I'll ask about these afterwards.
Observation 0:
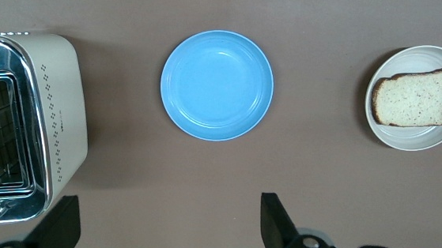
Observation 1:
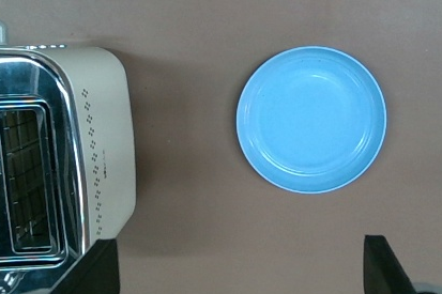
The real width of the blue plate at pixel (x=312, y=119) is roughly 199 millimeters.
